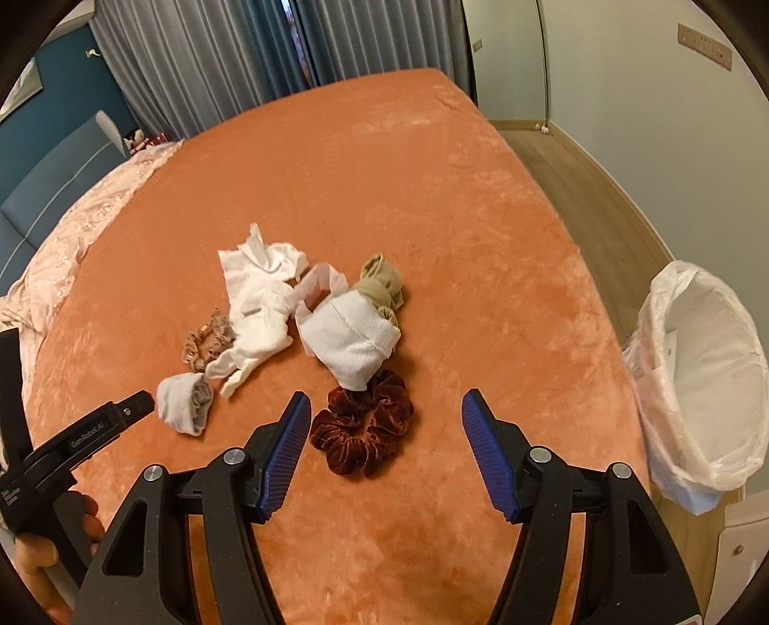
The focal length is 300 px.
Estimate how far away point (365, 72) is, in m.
1.329
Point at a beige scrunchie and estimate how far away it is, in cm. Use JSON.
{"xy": [206, 342], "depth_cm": 31.3}
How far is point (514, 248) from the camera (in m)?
0.302
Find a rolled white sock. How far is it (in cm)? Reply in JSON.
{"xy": [184, 402], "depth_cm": 23.5}
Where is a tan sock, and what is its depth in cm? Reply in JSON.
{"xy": [383, 283], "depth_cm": 26.1}
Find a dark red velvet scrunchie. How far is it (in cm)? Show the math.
Position in the image: (363, 427)
Endpoints: (341, 389), (391, 459)
Size in pixels = √((391 - 341)² + (459 - 389)²) = 86 px
Actual size ≈ 6.5 cm
Depth = focal length · actual size / size in pixels = 300 · 6.5 / 86 = 22.7 cm
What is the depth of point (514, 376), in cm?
22.7
